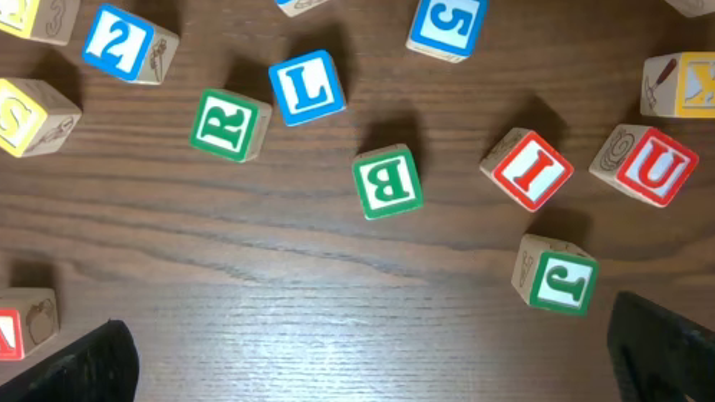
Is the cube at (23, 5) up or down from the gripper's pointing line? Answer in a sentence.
In the end effector's frame, the vertical direction toward the cube at (23, 5) is up.
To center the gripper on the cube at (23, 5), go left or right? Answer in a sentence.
To bring the tool in line with the cube at (23, 5), nudge it left.
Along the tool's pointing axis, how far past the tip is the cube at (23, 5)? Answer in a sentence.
Depth-wise, along the approach, the cube at (23, 5) lies in front of the fingers by 6.5 in.
